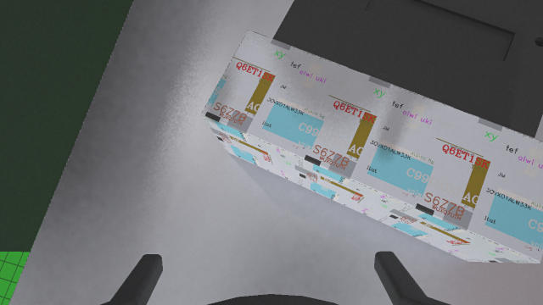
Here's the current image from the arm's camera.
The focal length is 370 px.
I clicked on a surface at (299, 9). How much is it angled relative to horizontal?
about 0 deg
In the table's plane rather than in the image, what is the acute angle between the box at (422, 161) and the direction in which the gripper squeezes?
about 26 deg
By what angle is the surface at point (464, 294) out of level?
about 0 deg
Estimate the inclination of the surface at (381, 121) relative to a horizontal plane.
about 0 deg
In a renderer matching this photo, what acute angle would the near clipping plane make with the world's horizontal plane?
about 17 deg
